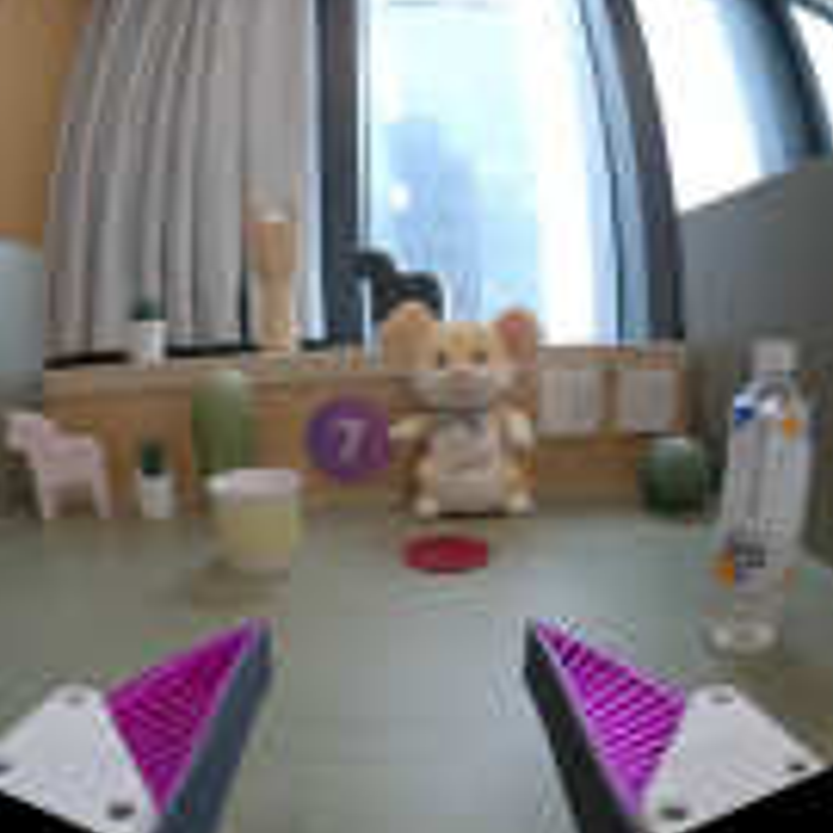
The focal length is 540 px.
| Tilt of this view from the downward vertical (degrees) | 81 |
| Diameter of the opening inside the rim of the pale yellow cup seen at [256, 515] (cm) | 8.7 |
